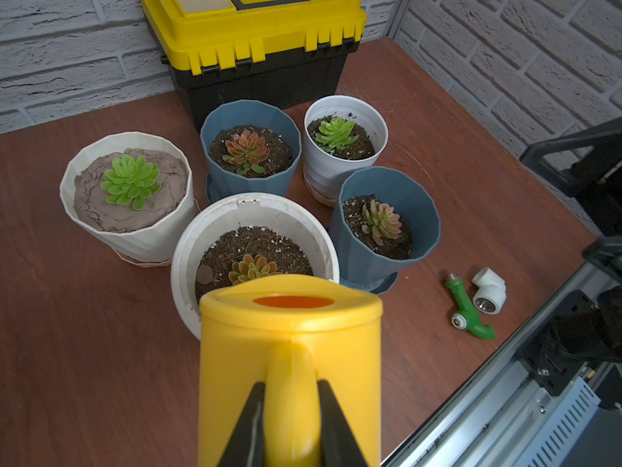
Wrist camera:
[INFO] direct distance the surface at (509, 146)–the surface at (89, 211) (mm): 895
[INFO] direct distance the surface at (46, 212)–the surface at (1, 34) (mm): 257
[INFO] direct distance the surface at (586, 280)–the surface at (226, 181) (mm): 682
